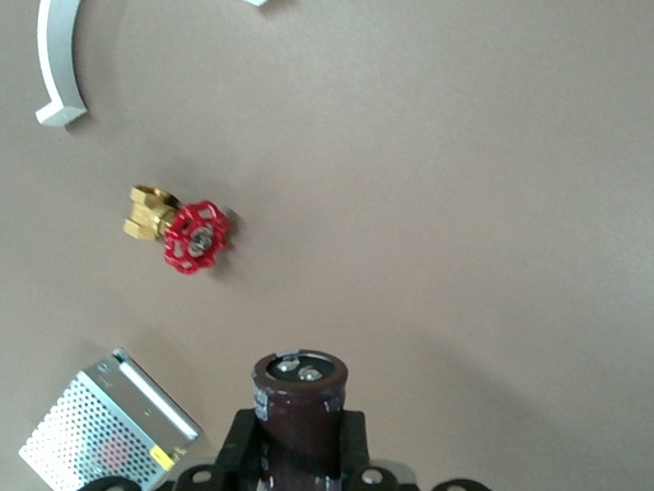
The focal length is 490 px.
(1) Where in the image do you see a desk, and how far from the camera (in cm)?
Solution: (x=491, y=213), 31.0 centimeters
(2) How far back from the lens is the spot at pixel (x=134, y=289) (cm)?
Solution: 38.6
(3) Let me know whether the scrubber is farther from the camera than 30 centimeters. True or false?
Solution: Can't see any scrubber
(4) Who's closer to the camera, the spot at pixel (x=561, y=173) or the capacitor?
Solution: capacitor
